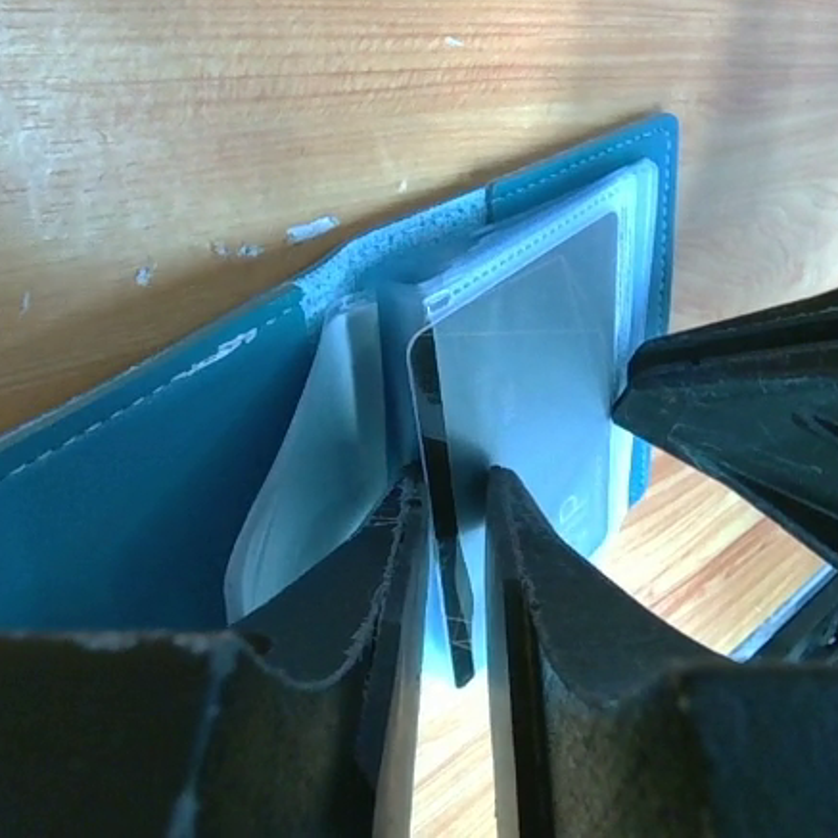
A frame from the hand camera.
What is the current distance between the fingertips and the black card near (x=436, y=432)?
0.6 inches
